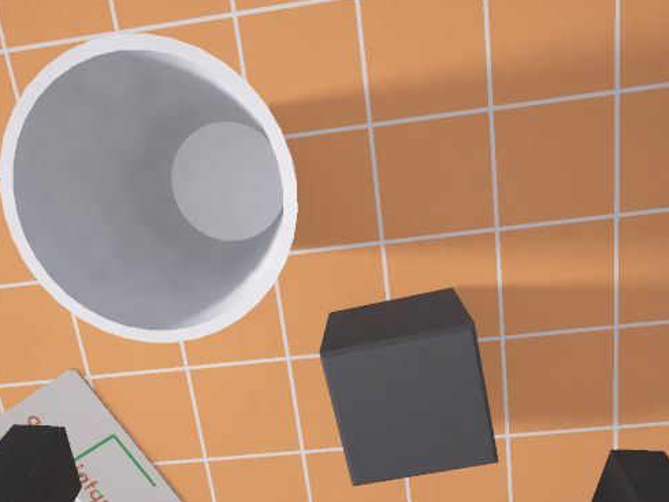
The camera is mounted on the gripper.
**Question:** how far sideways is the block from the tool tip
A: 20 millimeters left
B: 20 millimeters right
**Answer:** B

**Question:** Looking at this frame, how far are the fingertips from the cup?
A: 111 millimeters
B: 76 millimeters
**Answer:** A

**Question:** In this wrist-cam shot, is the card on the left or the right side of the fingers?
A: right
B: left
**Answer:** B

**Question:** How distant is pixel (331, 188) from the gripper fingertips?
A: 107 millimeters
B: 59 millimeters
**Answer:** A

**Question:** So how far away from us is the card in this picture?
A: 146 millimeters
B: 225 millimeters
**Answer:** B

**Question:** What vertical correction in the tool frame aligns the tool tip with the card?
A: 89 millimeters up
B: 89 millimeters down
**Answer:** B

